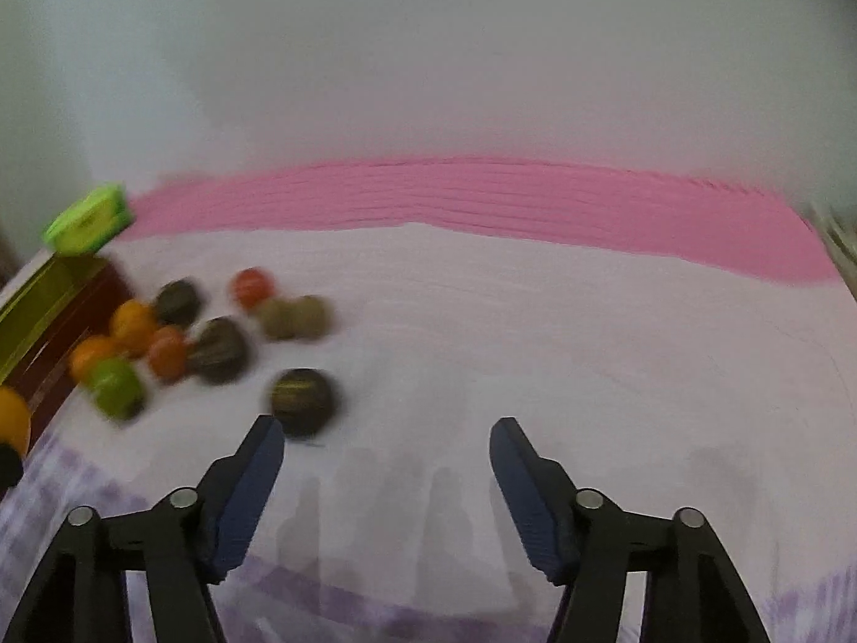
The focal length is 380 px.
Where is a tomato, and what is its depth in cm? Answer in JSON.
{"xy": [251, 286], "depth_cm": 23.1}
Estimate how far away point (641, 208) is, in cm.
26.9
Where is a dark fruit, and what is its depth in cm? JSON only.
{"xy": [302, 395], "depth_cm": 16.5}
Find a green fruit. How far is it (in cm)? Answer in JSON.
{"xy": [113, 384], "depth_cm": 17.8}
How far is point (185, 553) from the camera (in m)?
0.055
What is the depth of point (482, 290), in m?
0.224
